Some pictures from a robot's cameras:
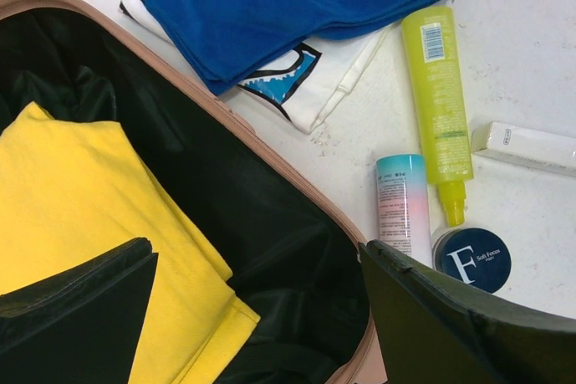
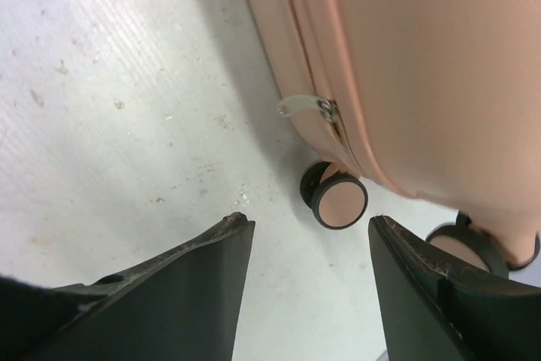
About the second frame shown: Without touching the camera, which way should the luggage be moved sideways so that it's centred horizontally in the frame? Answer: left
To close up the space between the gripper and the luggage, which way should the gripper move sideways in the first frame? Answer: left
